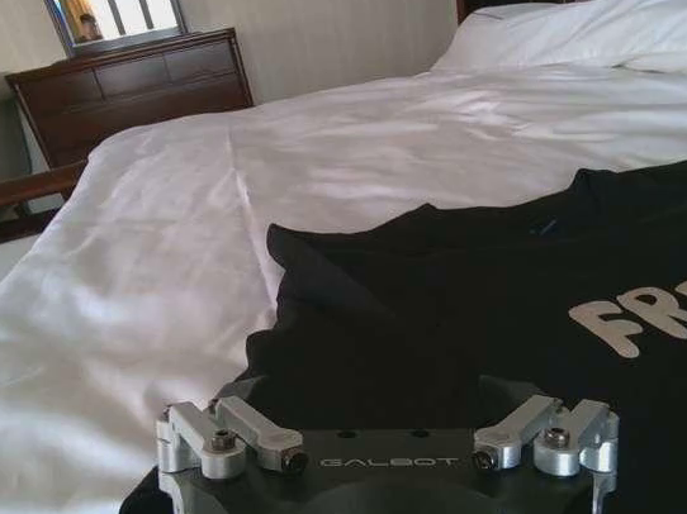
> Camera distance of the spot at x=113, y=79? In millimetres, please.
Close to 2638 mm.
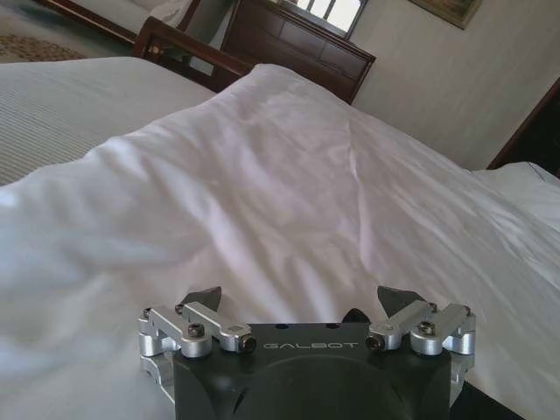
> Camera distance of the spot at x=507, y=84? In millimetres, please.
Close to 3052 mm.
